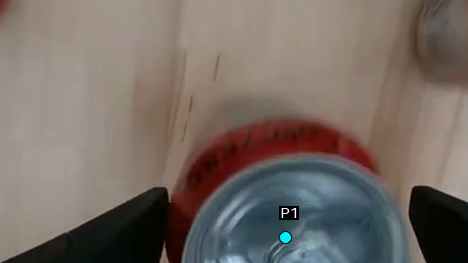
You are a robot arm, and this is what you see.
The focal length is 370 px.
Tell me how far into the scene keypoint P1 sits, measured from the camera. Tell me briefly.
Around 84 mm.
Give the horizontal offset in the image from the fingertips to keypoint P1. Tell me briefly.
Estimate: 4 mm left.
